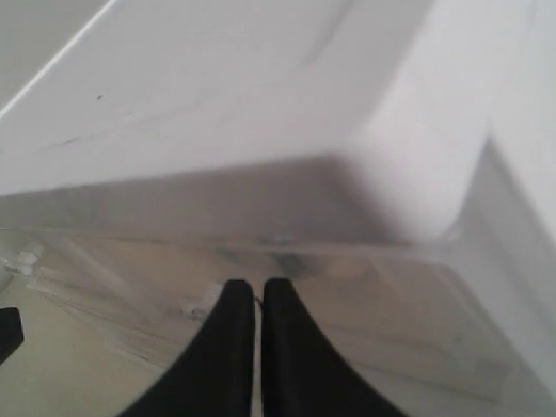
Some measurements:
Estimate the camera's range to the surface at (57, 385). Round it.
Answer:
roughly 57 centimeters
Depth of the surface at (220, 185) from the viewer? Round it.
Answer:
roughly 9 centimeters
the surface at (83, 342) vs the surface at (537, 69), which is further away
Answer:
the surface at (83, 342)
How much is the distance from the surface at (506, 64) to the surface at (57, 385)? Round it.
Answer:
roughly 60 centimeters
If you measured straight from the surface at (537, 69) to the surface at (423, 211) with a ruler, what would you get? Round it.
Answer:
roughly 4 centimeters
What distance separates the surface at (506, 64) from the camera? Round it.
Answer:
roughly 8 centimeters
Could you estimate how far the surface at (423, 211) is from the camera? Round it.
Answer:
roughly 7 centimeters
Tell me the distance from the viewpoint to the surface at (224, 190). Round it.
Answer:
roughly 9 centimeters
